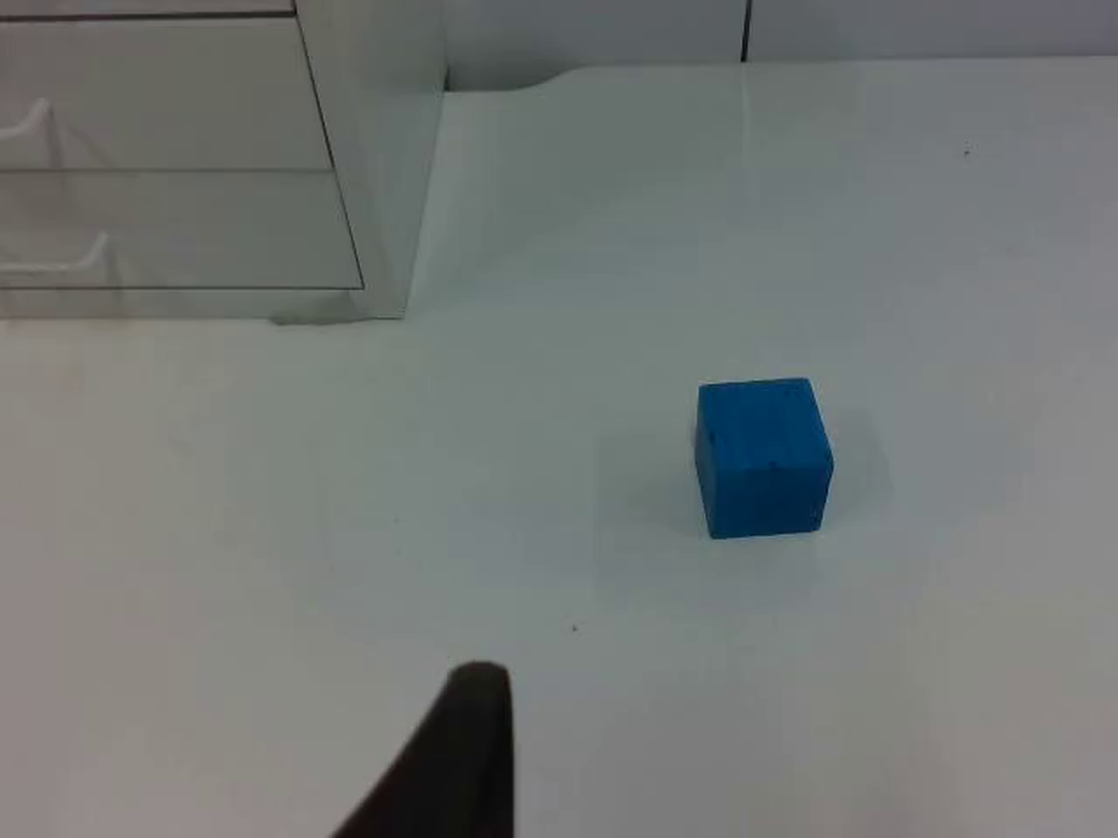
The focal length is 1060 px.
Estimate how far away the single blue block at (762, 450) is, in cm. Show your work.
True size ~ 6.7 cm
Opposite edges: (757, 381), (770, 534)
Size in the image = sqrt((770 - 757)**2 + (534 - 381)**2) = 154 px
Distance from the camera = focal length * true size / size in the image = 1060 * 6.7 / 154 = 46.1 cm
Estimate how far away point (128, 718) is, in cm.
43.1
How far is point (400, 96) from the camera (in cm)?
56.4
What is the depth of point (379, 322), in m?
0.570
